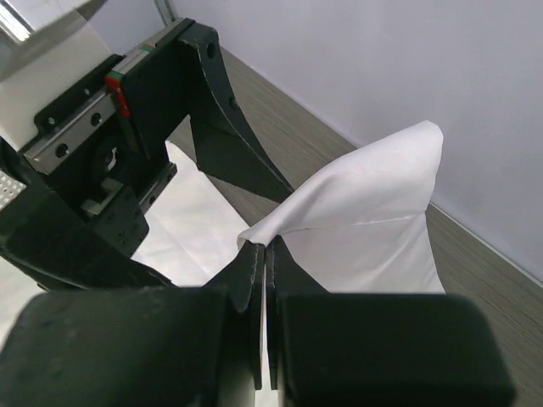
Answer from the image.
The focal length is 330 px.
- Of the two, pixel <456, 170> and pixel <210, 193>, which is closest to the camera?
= pixel <456, 170>
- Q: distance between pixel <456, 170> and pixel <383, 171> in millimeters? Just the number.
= 275
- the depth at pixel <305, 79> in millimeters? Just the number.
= 508
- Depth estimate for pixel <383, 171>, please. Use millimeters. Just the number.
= 170
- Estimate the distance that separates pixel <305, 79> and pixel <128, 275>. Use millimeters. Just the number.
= 443
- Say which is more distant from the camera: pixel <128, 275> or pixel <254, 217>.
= pixel <254, 217>
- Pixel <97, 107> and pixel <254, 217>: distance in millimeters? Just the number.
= 348
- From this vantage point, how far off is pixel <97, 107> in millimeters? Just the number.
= 139
